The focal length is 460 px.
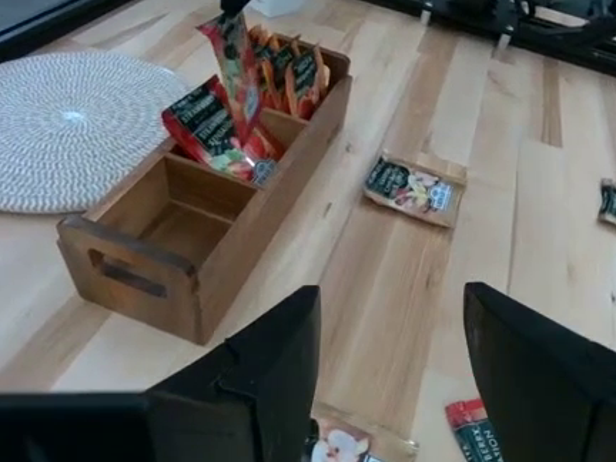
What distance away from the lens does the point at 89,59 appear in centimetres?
43.1

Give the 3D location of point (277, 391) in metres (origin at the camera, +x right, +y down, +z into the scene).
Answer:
(-0.004, 0.024, 0.069)

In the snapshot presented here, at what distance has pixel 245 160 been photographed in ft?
1.034

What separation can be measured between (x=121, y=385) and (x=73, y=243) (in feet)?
0.246

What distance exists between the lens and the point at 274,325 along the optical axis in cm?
8.3

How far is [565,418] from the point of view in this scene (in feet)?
0.201

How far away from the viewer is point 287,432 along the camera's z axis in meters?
0.076

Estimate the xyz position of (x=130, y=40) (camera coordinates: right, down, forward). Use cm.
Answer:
(-17.7, -19.1, 48.0)

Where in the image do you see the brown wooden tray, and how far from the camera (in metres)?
(139, 273), 0.237 metres

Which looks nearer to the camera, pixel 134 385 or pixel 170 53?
pixel 134 385

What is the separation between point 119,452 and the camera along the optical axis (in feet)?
0.122

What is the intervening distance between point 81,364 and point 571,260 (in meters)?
0.330

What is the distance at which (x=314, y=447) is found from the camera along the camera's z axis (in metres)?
0.224

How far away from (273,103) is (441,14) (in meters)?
0.371

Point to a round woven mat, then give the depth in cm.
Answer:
(52, 109), 37.6 cm

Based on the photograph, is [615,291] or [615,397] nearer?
[615,397]

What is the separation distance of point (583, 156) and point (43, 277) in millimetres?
465

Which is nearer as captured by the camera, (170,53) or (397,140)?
(397,140)

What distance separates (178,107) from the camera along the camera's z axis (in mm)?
301
